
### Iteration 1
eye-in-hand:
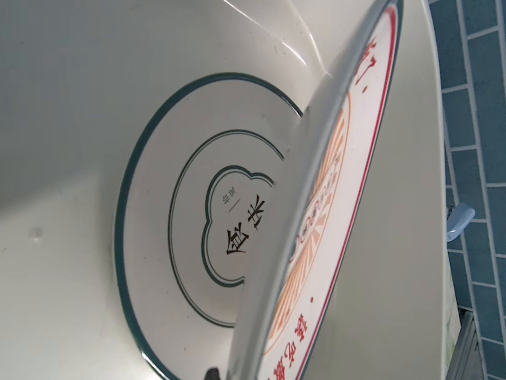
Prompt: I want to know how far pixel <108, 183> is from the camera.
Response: 14.9 cm.

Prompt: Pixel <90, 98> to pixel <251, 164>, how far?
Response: 10.6 cm.


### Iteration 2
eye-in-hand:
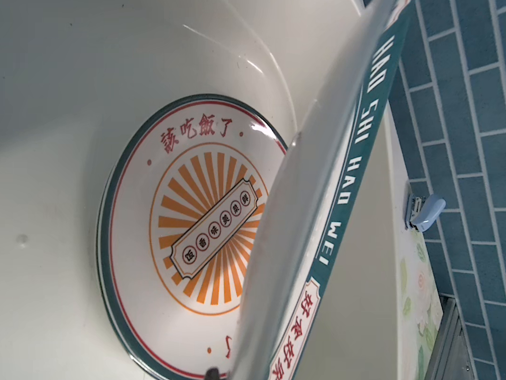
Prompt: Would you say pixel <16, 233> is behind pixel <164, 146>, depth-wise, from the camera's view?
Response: No.

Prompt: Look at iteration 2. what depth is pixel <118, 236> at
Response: 16.9 cm.

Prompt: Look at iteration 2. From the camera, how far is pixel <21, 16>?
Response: 15.2 cm.


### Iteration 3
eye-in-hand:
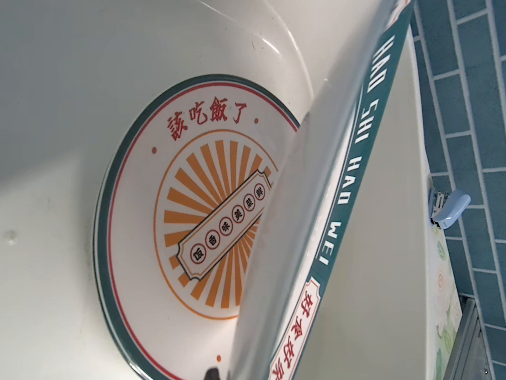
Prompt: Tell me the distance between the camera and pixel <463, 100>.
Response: 52.4 cm.

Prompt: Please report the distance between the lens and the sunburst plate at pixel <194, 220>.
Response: 18.8 cm.

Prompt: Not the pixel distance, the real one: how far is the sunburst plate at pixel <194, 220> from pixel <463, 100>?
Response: 51.2 cm.


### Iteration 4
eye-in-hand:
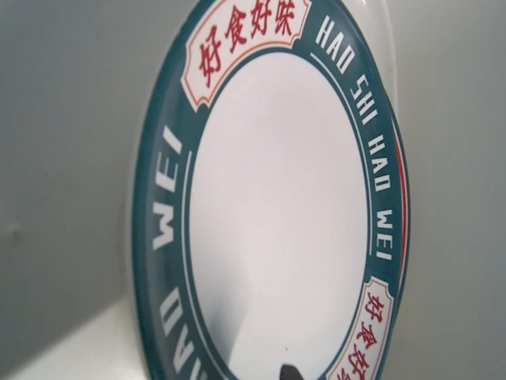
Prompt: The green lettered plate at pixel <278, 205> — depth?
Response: 13.9 cm.

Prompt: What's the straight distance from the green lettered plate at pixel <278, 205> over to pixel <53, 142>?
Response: 8.7 cm.


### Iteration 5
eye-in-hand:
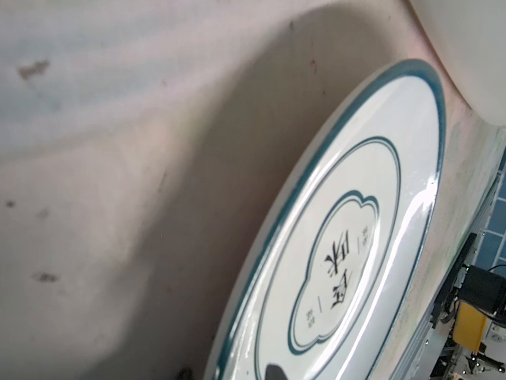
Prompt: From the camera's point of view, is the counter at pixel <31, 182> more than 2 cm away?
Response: Yes.

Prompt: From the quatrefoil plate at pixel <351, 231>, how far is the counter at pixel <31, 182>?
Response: 12.2 cm.

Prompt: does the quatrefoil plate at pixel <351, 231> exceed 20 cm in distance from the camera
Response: No.

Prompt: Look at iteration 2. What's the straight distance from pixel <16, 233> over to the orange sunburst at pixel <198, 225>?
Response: 10.4 cm.

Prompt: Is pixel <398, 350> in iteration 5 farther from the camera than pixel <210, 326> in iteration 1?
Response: Yes.

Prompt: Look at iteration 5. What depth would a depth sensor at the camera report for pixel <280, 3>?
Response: 7.6 cm.

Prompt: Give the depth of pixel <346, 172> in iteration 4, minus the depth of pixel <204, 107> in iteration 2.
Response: -4.6 cm.

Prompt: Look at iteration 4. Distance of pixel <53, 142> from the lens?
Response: 9.2 cm.

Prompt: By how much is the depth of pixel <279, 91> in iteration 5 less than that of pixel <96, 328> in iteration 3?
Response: 7.0 cm.

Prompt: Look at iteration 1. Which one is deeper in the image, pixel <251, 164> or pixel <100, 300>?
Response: Pixel <251, 164>.

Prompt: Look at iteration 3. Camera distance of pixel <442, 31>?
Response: 50.2 cm.

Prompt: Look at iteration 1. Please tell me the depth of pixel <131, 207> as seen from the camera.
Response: 15.6 cm.

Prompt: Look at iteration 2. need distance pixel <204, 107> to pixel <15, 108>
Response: 10.9 cm.

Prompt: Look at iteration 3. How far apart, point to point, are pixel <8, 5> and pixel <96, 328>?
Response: 14.4 cm.

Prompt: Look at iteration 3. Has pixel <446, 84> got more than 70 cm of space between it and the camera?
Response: No.

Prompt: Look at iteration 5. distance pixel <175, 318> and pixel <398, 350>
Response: 39.6 cm.

